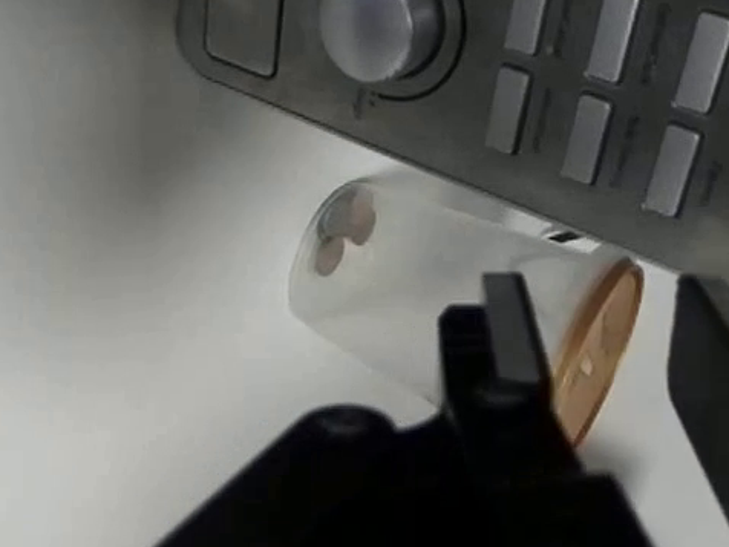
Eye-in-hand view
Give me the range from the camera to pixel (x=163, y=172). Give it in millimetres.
361
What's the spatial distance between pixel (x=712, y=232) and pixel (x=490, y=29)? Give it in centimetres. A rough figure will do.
7
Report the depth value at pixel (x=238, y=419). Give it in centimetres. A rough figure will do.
47
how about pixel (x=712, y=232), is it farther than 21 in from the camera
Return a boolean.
False
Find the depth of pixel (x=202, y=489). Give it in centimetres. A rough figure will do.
46
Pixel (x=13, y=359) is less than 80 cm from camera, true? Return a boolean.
True
